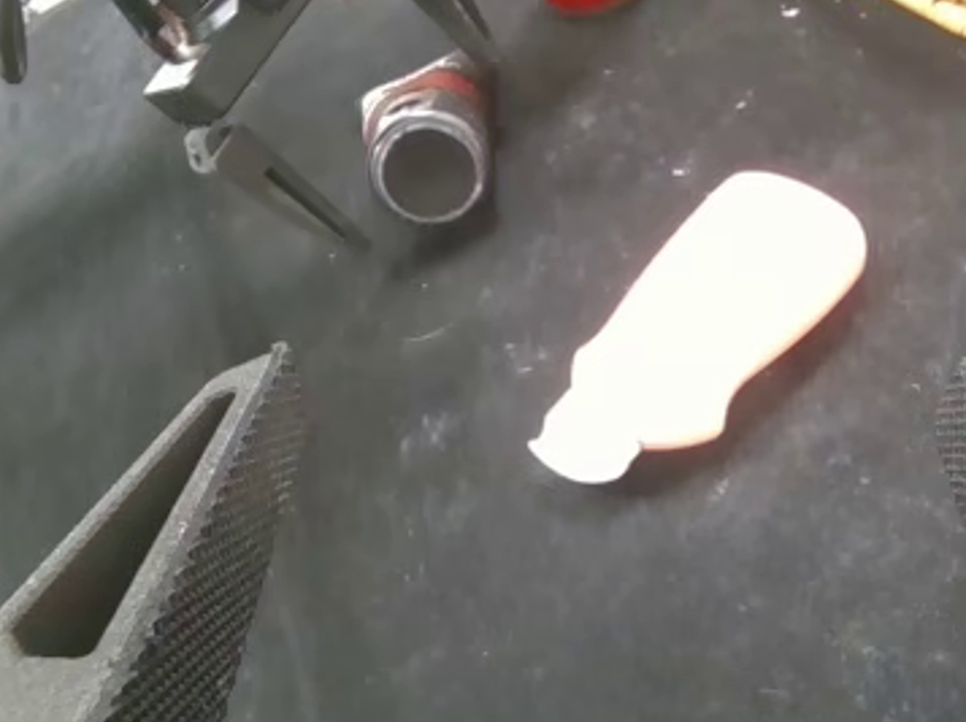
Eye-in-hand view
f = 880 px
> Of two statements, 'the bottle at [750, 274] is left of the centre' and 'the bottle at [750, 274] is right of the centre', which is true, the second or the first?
the second
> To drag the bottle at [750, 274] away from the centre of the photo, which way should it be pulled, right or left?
right
